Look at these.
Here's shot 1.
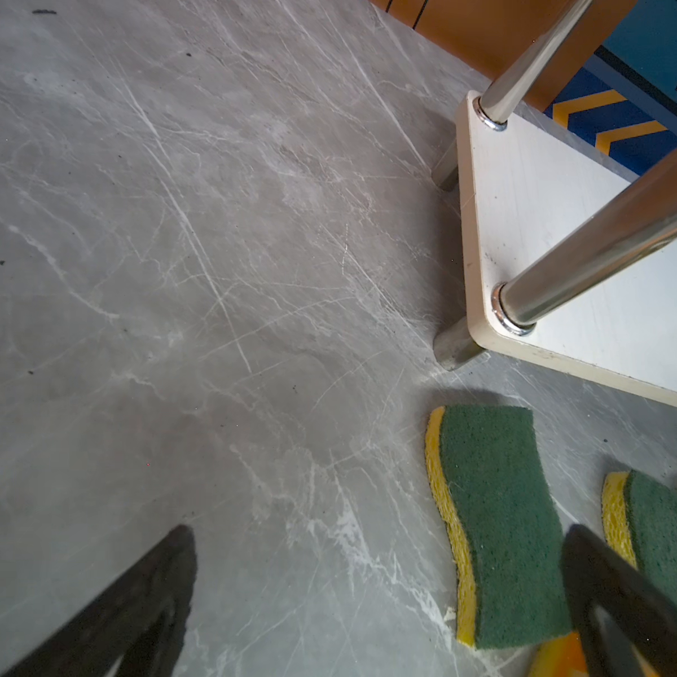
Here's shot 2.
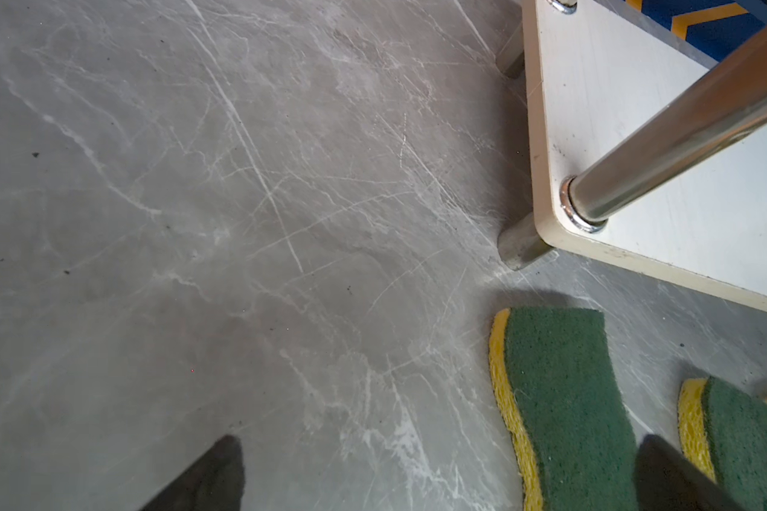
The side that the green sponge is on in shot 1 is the right.
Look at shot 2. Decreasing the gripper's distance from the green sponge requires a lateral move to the right.
